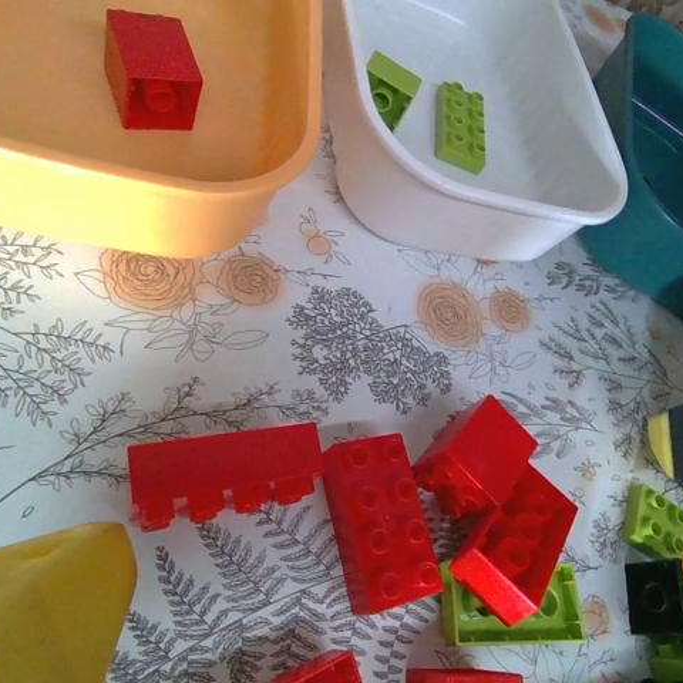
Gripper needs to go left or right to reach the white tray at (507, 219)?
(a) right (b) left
(a)
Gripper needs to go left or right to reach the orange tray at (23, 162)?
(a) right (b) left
(b)
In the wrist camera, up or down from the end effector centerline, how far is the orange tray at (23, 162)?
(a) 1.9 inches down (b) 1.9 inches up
(b)
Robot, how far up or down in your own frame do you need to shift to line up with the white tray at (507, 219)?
0.3 inches up
